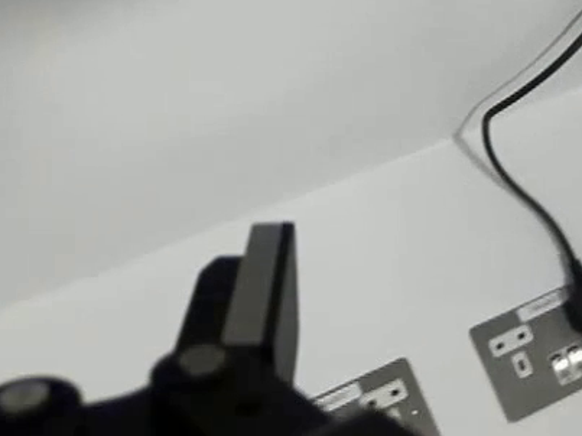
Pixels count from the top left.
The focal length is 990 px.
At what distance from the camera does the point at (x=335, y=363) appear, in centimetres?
83.7

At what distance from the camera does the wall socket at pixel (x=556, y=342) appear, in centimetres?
86.6

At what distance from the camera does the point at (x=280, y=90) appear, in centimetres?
56.2

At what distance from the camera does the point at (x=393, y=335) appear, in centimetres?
84.9

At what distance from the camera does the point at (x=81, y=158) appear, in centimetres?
53.3

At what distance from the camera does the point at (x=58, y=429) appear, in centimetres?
10.8

